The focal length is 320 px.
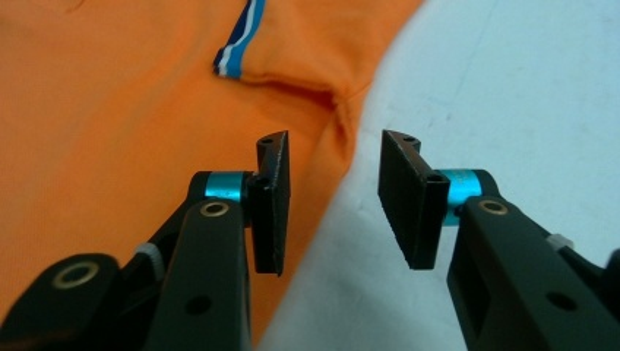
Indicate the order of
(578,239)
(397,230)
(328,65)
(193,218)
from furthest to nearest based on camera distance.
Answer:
(328,65) > (578,239) > (397,230) > (193,218)

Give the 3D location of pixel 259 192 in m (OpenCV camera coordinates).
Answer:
(-0.012, 0.004, 0.079)

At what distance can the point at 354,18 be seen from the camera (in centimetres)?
17.2

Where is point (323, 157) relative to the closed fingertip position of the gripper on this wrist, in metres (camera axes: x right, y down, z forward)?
(-0.003, -0.014, 0.019)

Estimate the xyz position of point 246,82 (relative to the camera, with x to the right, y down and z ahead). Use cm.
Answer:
(-3.2, -4.6, 15.9)

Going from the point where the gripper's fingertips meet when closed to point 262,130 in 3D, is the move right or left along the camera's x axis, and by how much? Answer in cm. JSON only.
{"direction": "left", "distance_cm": 3.0}

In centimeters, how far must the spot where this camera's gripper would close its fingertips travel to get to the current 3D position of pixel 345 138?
3.0

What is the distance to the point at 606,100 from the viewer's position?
6.11 inches

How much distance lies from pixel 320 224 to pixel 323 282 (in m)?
0.02

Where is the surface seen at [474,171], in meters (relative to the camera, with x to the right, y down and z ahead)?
(0.045, -0.001, 0.086)

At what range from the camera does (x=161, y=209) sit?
5.02 inches

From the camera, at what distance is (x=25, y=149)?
0.467 ft

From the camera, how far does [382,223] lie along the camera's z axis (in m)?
0.12

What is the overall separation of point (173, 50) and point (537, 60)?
0.645 ft

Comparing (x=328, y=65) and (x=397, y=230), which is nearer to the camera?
(x=397, y=230)

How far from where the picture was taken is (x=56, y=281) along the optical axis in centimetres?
5.5

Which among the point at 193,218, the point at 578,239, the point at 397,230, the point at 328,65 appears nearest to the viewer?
the point at 193,218

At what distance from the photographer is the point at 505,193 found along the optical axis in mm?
129

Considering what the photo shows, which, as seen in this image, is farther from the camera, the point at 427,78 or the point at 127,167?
the point at 427,78

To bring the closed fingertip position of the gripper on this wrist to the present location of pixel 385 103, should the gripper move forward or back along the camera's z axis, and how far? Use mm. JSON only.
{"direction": "forward", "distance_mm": 43}

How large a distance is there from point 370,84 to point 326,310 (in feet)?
0.36

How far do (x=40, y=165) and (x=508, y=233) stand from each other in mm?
175

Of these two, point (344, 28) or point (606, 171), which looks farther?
point (344, 28)

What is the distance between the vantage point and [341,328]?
4.13 inches

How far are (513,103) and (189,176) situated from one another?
15.6 cm

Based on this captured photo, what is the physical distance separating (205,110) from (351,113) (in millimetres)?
70

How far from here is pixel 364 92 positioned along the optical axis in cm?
14.5
